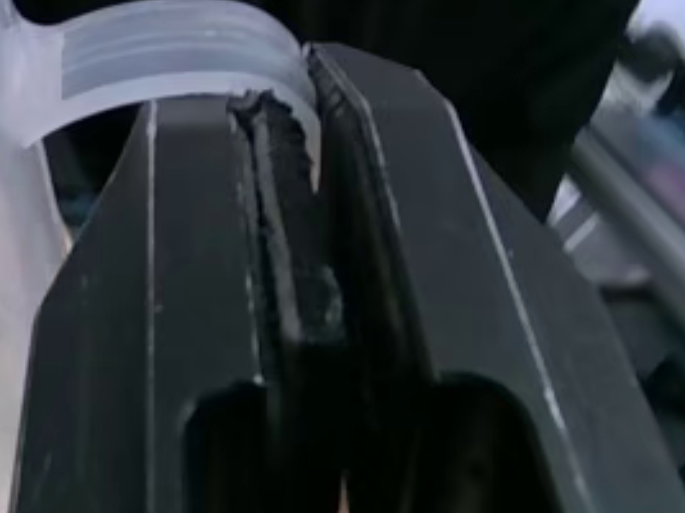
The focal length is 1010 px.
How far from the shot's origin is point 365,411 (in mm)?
65

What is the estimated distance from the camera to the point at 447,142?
0.073m

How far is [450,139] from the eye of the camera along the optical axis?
0.073 m

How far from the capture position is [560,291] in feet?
0.217

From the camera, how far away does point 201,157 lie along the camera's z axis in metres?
0.071

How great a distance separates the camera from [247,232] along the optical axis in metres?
0.067

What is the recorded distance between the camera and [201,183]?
0.069 metres
